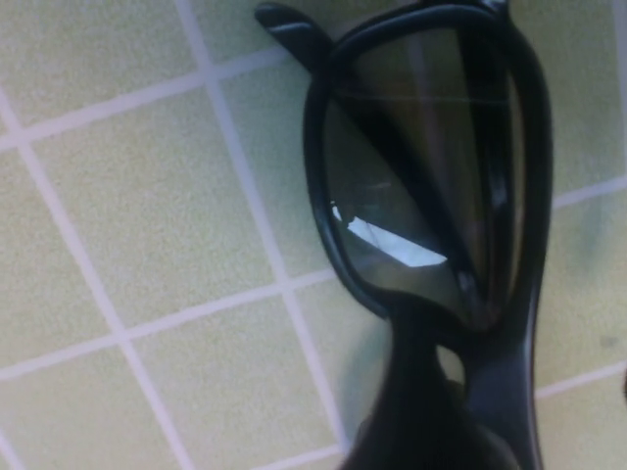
### Can you tell how far pixel 320,32 is from the camera?
11.3 centimeters

### Can you tell how far pixel 604,362 is from the camera?
14.9 centimeters

### Can you tell how far pixel 438,83 is from the camera?
11.7 centimeters

### Can you tell how far pixel 144,310 is from the camera?
13.6 centimeters

### Can you tell how far pixel 339,47 is from the camera?
11.3 centimeters

